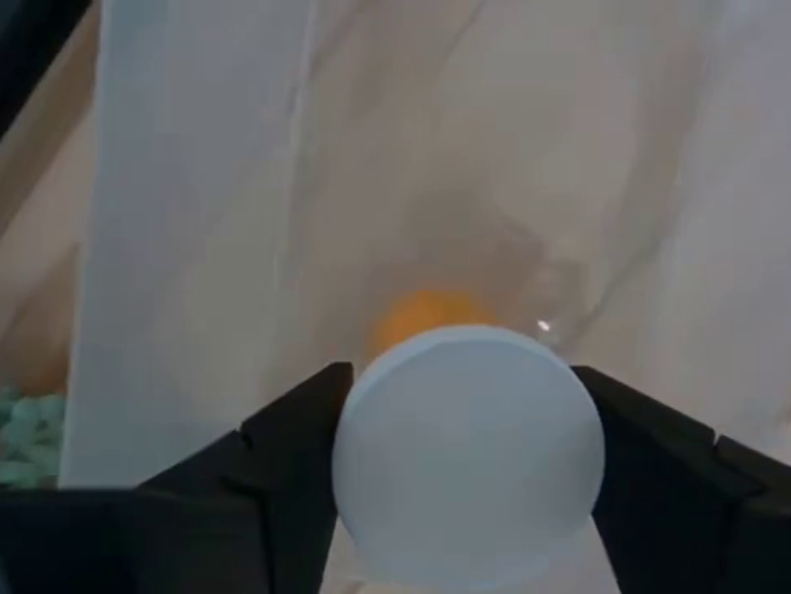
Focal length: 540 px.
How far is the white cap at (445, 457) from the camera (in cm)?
8.2
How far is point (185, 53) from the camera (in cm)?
15.9
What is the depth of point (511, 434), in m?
0.079
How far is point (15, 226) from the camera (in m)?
0.167
